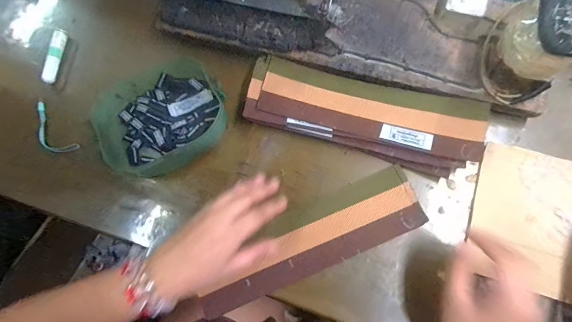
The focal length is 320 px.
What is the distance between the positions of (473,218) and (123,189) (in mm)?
458

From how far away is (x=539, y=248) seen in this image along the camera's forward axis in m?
0.354

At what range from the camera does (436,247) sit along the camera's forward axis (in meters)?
0.354

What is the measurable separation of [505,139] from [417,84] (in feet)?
0.413

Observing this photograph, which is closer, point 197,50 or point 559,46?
point 559,46

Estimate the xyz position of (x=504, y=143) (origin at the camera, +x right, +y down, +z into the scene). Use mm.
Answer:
(267, -21, 388)

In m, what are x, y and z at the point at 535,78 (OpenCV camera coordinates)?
(0.274, -0.091, 0.348)

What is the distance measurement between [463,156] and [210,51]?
350 millimetres

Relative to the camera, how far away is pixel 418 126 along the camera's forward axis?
1.266 ft

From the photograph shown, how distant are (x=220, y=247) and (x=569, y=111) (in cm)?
46.0

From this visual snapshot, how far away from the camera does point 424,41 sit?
0.413m

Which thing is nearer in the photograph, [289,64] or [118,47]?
[289,64]

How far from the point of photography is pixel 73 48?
0.504 metres

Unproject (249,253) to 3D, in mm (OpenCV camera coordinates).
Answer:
(-38, 96, 330)

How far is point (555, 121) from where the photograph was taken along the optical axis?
400mm

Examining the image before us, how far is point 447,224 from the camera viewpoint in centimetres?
36.7

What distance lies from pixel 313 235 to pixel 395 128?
164 millimetres

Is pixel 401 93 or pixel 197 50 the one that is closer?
pixel 401 93

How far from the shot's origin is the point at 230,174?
421 millimetres

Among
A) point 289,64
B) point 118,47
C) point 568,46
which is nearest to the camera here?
point 568,46

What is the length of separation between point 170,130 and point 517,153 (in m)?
0.435

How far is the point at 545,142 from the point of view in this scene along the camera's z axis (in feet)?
1.294

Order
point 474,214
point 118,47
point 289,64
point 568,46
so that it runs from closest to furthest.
point 568,46
point 474,214
point 289,64
point 118,47
